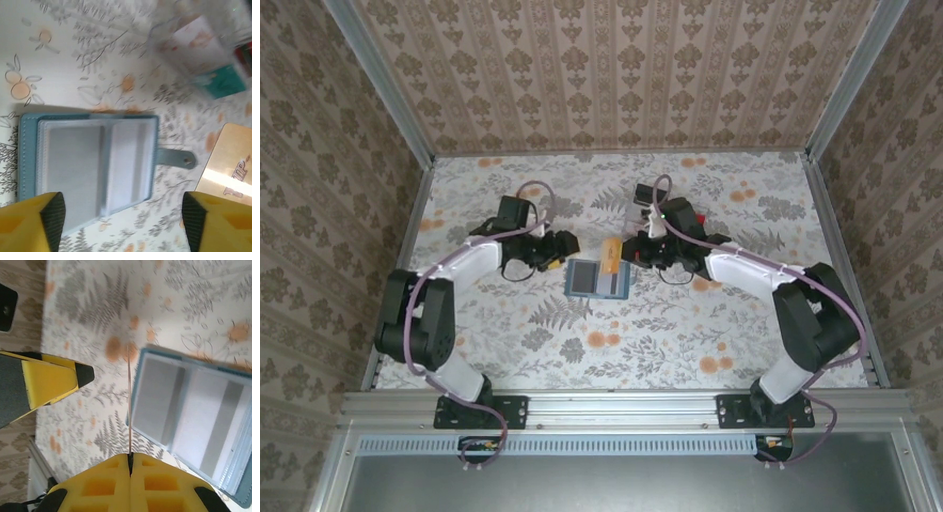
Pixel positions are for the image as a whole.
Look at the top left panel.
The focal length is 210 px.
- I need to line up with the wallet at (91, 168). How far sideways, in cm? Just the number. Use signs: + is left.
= 2.6
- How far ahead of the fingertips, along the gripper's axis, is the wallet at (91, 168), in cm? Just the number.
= 7.2
